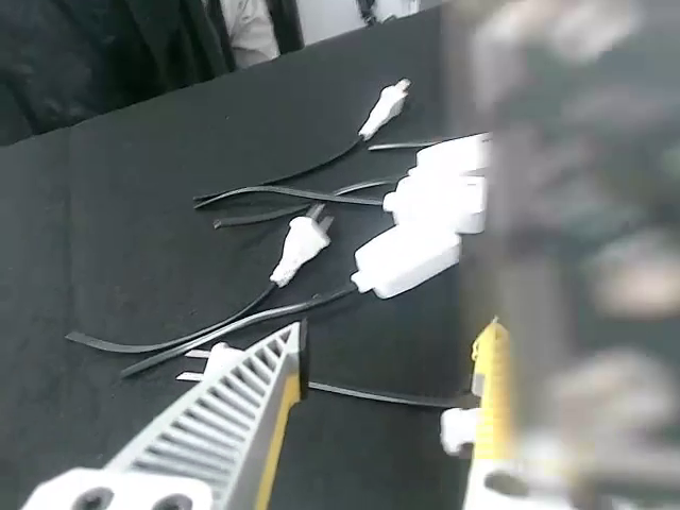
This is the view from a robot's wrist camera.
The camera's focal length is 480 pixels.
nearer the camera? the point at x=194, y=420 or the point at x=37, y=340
the point at x=194, y=420

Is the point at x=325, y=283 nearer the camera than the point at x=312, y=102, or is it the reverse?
the point at x=325, y=283

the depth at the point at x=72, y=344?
~277 mm

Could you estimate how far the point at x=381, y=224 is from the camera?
~299 mm

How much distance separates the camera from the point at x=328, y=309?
~267 mm

